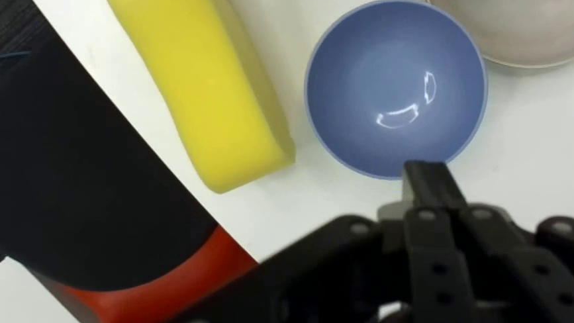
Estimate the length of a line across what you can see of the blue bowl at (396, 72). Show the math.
Real span ~ 15.2 cm
Edge pixels: (308, 116), (481, 57)
Span in the image = sqrt((481 - 308)**2 + (116 - 57)**2) = 183 px
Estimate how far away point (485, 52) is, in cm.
48.5
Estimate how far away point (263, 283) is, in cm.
10.0
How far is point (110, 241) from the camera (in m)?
0.833
